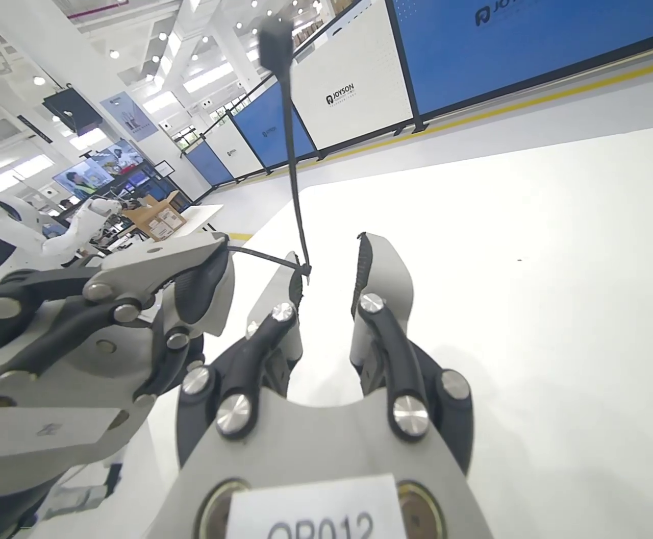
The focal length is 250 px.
* **point (299, 90) rearward offset from point (541, 366) (meters):** 2.4
* **point (152, 24) depth from viewpoint (meters):** 4.0
* **estimated depth of point (98, 175) (meters):** 3.7
